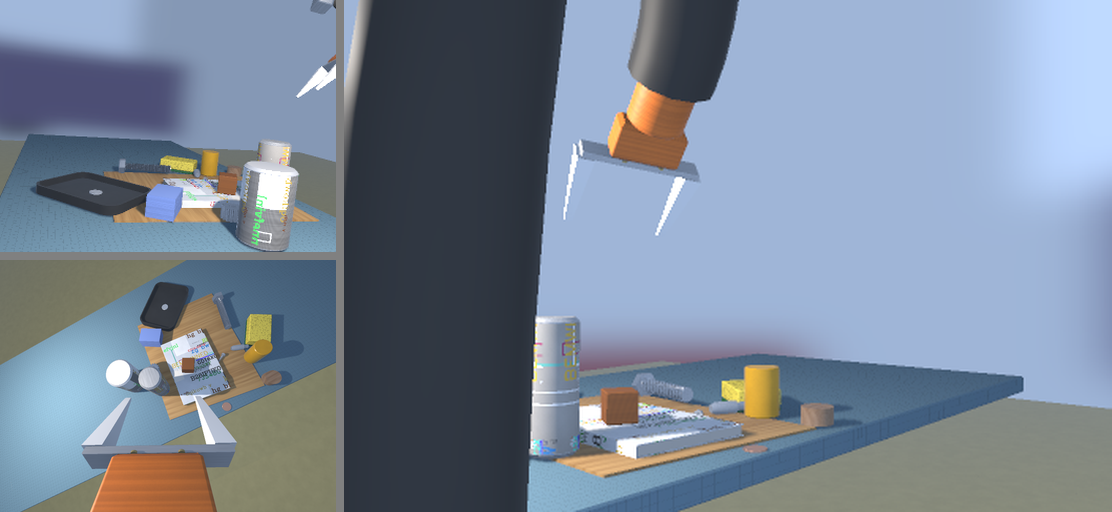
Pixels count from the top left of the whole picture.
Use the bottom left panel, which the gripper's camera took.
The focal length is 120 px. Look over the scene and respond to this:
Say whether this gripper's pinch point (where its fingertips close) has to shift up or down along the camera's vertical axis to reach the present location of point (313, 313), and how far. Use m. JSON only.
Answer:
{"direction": "up", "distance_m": 0.237}

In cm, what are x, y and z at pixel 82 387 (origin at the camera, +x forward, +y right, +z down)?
(44.3, -31.5, 0.4)

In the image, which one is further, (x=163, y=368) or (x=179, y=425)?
(x=163, y=368)

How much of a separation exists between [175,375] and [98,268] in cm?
203.1

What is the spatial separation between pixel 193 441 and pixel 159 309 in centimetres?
91.4

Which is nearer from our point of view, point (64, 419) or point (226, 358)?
point (226, 358)

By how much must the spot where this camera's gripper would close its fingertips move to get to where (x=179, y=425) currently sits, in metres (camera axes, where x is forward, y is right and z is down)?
(0.203, 0.041, 0.105)

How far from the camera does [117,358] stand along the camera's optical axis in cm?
44.3

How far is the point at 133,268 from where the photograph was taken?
4.635 feet

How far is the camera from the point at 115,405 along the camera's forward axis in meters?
0.408

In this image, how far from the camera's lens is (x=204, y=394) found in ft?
1.162

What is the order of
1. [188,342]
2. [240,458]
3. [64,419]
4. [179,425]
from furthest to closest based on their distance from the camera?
[240,458]
[64,419]
[188,342]
[179,425]

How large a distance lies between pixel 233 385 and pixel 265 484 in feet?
3.132

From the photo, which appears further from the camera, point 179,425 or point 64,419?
point 64,419

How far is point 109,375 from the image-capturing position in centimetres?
30.9

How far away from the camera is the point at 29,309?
1.562 m

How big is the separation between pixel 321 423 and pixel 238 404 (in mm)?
1027

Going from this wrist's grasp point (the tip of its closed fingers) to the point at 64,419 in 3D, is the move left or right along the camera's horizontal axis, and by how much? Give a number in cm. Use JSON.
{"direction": "left", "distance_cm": 36.1}

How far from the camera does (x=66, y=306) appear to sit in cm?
146.5

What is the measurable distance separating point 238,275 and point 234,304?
0.395 feet

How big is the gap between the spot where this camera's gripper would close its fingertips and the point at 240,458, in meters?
1.039

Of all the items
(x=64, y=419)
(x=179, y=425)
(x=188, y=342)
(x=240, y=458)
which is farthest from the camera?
(x=240, y=458)

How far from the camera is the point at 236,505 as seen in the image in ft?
2.730

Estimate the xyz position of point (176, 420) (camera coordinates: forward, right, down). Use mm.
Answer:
(368, 26, 105)

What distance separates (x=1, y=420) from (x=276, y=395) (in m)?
1.552

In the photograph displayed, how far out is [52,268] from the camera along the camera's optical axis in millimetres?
1646

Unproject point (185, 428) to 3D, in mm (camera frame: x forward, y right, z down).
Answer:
(359, 54, 127)
